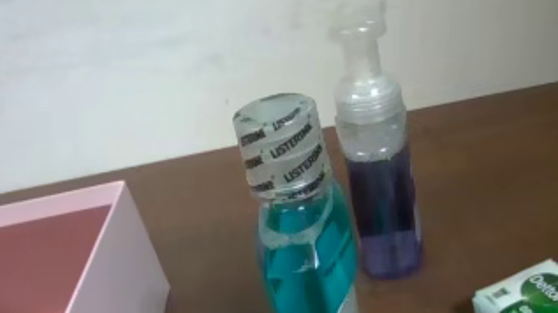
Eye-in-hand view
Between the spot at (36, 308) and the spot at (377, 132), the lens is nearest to the spot at (377, 132).
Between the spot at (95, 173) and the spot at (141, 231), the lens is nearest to the spot at (141, 231).
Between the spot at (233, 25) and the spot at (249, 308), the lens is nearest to the spot at (249, 308).
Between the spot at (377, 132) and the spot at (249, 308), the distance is 152mm.
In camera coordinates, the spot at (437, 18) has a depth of 570mm.
